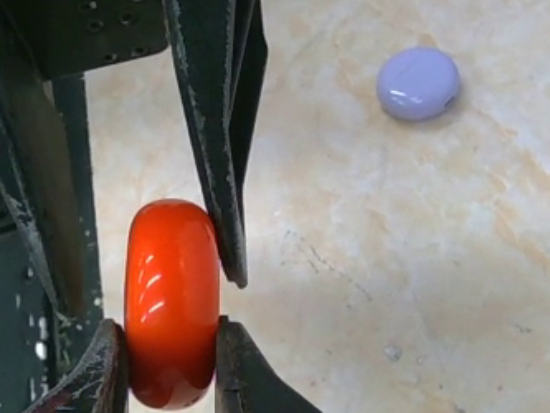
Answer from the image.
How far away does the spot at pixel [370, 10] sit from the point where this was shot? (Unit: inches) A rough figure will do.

19 in from the camera.

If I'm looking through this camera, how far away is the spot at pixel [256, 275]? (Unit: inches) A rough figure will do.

I'd say 15 in.

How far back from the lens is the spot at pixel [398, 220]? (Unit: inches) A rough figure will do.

I'd say 15 in.

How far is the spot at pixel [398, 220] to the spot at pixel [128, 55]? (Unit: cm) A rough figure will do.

Around 23 cm.

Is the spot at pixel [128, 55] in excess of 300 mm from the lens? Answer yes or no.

No.

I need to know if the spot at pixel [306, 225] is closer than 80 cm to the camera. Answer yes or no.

Yes.

